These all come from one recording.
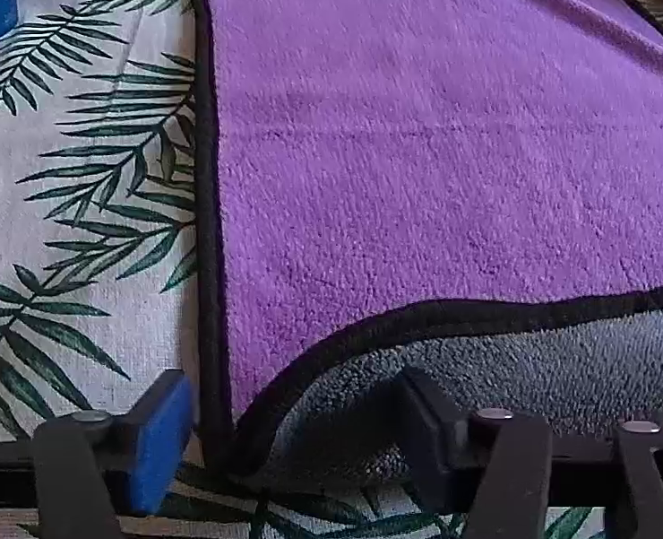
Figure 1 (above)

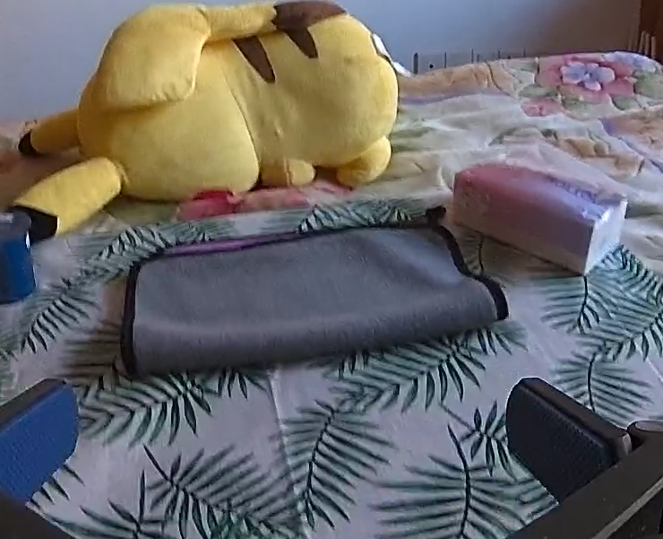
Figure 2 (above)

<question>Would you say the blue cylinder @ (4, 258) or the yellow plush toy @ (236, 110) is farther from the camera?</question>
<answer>The yellow plush toy.</answer>
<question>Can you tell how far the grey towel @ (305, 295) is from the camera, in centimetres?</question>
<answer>54.4cm.</answer>
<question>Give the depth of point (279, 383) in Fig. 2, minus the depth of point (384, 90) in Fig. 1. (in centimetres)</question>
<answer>18.0cm.</answer>
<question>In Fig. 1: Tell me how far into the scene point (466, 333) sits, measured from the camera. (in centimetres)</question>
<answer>15.0cm.</answer>
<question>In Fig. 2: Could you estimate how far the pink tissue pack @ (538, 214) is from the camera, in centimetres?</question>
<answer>58.5cm.</answer>
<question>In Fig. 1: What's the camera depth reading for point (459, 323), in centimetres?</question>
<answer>14.9cm.</answer>
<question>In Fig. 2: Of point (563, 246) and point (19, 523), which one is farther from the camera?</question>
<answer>Point (563, 246).</answer>
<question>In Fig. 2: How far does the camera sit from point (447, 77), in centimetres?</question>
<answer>105.1cm.</answer>
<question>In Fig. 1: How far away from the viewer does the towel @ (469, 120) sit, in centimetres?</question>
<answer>27.4cm.</answer>
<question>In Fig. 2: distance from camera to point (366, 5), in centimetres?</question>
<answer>169.5cm.</answer>
